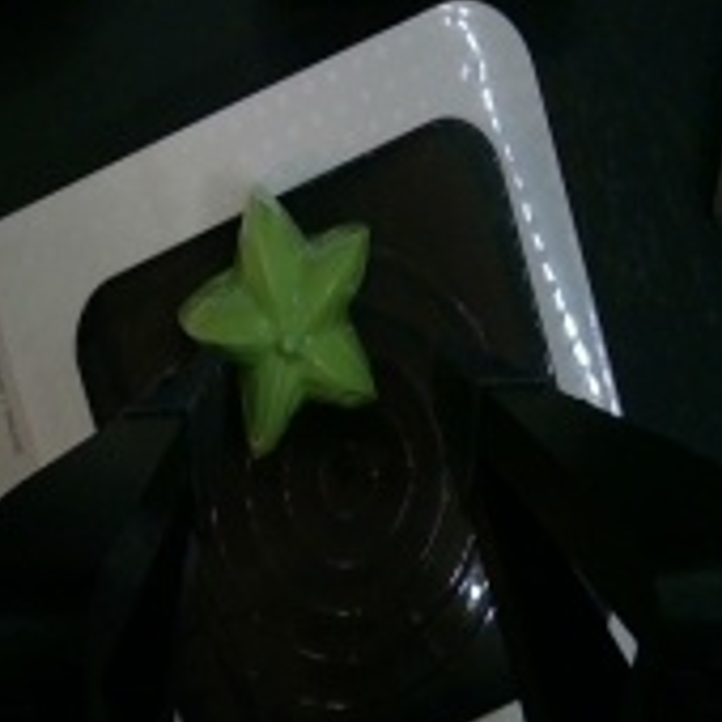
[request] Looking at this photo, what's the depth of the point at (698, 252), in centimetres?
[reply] About 21 centimetres
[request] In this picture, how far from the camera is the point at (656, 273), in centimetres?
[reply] About 21 centimetres
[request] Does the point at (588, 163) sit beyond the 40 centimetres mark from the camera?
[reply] No
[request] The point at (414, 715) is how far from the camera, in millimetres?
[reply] About 181 millimetres
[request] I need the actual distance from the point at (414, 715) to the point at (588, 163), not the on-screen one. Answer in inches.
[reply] About 5 inches
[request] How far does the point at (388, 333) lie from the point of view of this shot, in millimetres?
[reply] About 176 millimetres
